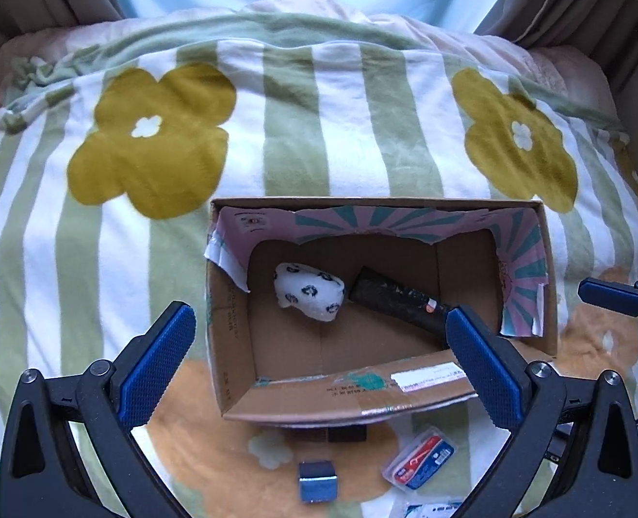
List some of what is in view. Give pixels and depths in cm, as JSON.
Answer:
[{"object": "small metallic cube", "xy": [316, 481], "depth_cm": 24.9}, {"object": "blanket", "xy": [152, 239], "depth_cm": 31.6}, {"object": "red-and-blue floss pack", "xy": [421, 457], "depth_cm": 27.4}, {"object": "open cardboard box", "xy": [370, 204], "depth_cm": 24.7}, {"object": "black roll", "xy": [395, 302], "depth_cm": 30.8}]

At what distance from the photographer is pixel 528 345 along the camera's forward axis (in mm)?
282

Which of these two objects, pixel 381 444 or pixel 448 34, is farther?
pixel 448 34

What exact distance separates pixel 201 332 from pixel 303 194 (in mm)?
190

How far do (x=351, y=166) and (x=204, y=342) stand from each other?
260 millimetres

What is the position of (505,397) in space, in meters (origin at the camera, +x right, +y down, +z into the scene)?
(0.053, 0.041, 0.067)

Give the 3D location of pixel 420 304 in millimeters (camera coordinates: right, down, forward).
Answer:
(108, 50, 309)

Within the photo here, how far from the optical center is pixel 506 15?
0.446 m

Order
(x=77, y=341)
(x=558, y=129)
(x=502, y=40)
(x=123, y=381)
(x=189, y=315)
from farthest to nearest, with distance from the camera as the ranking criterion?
(x=502, y=40) > (x=558, y=129) > (x=77, y=341) > (x=189, y=315) > (x=123, y=381)

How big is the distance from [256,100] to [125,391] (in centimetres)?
38.9

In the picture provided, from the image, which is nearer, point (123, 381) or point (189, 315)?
point (123, 381)

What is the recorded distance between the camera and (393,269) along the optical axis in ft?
1.095

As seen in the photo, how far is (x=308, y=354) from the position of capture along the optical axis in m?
0.312

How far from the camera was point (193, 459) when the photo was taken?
264mm

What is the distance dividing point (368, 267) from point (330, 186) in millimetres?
99

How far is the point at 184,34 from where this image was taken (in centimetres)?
36.1

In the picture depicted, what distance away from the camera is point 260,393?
26.4 cm

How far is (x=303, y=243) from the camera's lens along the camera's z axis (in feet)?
1.084
